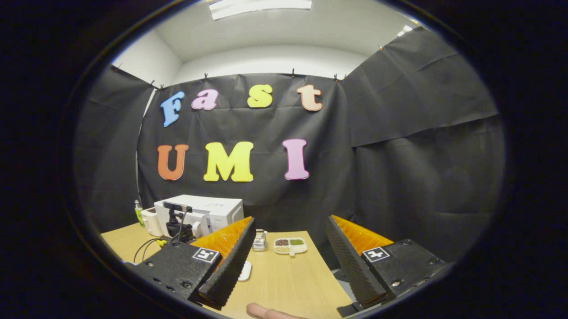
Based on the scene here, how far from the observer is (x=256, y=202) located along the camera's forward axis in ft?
3.131

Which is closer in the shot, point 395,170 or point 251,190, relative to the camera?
point 395,170

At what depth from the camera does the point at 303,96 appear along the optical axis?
1.090 m

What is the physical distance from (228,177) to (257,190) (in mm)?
223

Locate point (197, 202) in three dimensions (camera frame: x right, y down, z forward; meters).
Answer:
(-0.492, 0.273, 0.687)

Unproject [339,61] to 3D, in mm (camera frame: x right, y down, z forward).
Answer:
(637, -1295, 1232)

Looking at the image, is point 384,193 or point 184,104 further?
point 184,104

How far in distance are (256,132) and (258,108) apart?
8.66 inches

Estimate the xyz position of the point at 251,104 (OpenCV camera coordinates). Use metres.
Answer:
(-0.256, -0.483, 1.040)

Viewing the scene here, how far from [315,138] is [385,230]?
88.6cm

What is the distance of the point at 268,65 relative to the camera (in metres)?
1.144

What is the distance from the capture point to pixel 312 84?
1.121m

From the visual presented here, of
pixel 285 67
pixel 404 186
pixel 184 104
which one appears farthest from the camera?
pixel 285 67

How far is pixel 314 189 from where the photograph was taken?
1.013m

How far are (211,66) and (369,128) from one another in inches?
62.83

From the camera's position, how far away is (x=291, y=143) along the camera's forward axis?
1.036 m

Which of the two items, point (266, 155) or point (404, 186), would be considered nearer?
point (404, 186)

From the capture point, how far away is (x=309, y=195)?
100.3cm

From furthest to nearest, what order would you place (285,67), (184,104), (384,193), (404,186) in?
(285,67) → (184,104) → (384,193) → (404,186)

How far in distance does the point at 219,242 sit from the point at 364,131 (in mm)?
1103

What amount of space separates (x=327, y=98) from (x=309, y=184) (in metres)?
0.814

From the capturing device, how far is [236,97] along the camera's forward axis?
103.2 centimetres

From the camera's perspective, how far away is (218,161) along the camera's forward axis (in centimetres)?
95.9
